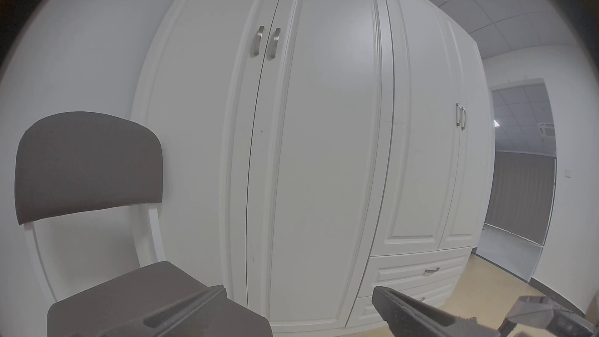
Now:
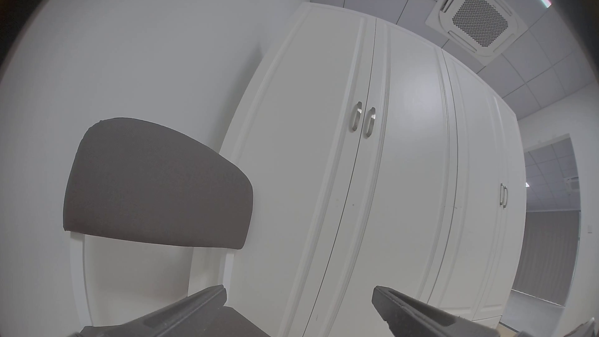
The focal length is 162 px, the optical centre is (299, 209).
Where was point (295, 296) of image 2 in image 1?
[225, 239]
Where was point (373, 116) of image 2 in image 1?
[276, 37]
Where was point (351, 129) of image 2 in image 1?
[253, 54]
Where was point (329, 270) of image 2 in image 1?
[250, 205]
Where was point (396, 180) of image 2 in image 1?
[311, 97]
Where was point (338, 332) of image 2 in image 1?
[280, 271]
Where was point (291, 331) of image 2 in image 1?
[234, 278]
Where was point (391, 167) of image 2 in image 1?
[304, 84]
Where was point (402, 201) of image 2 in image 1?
[322, 119]
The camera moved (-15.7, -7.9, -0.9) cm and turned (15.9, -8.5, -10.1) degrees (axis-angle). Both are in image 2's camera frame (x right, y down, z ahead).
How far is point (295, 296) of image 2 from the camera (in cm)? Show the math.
Same point in image 1: (225, 239)
Lens distortion: too large to triangulate
Depth by eye ≈ 43.0 cm
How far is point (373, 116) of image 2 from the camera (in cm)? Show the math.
Same point in image 1: (276, 37)
Lens distortion: too large to triangulate
Depth by eye ≈ 43.5 cm
